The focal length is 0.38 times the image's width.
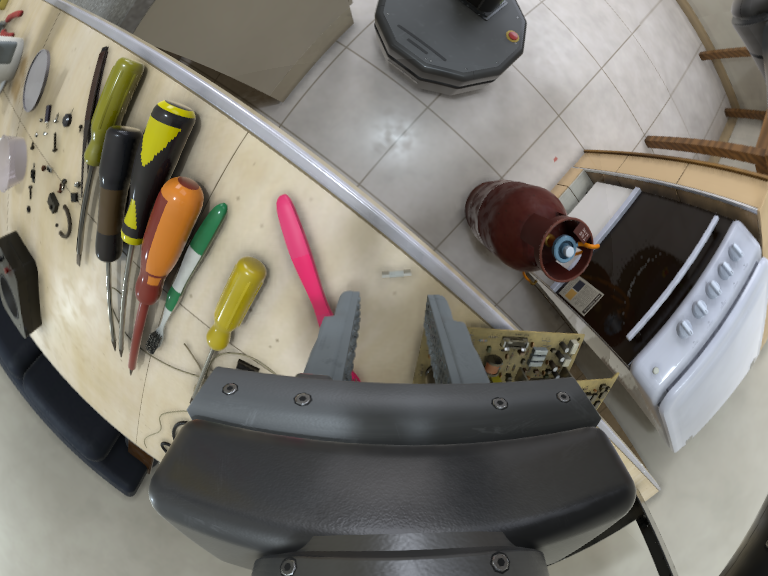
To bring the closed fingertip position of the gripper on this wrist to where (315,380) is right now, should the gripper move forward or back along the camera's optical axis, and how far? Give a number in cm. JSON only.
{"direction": "back", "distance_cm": 8.9}

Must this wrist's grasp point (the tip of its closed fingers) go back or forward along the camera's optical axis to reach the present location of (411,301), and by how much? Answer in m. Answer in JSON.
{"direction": "forward", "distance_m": 0.051}

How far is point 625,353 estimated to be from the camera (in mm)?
494

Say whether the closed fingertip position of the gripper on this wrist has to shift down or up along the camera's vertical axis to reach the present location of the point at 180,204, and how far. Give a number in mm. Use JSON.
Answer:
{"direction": "up", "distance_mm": 66}

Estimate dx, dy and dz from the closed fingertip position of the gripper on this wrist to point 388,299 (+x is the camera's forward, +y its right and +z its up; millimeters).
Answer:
(51, -2, 3)

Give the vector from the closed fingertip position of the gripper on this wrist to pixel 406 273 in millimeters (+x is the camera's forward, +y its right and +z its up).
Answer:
(37, 11, 22)

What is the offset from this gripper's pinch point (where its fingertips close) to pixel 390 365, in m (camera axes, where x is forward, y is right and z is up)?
(0.076, 0.001, -0.054)

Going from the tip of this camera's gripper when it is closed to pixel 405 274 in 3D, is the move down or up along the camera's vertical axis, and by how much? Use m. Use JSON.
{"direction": "up", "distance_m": 0.021}

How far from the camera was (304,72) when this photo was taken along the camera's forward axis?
0.90 metres

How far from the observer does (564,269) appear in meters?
0.69

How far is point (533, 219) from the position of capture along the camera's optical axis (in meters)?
0.69

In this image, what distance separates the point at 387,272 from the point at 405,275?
0.041ft

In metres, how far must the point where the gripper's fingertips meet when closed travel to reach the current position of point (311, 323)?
0.09

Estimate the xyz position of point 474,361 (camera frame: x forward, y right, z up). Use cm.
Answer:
(10.4, 3.4, -2.8)

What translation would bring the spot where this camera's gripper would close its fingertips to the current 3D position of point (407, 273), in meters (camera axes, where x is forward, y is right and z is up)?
(0.037, 0.011, 0.022)

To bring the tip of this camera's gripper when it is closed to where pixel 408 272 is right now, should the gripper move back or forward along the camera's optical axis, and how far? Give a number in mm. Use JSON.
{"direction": "forward", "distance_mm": 37}

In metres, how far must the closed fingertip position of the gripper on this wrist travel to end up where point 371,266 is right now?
0.05

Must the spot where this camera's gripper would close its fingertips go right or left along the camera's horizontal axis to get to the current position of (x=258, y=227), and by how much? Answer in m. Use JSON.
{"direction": "left", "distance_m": 0.094}

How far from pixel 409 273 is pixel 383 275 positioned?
0.02 meters
